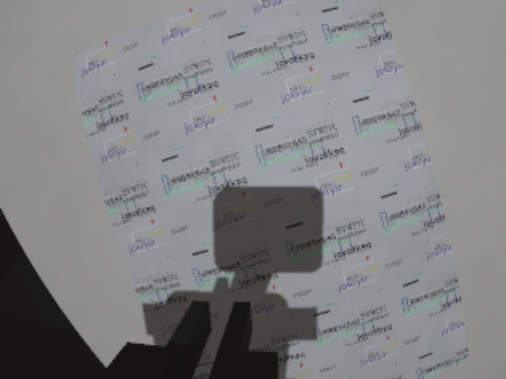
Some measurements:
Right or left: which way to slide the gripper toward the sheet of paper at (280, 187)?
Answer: right
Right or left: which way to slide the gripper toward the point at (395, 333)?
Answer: right
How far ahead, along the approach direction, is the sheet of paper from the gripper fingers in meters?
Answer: 0.092
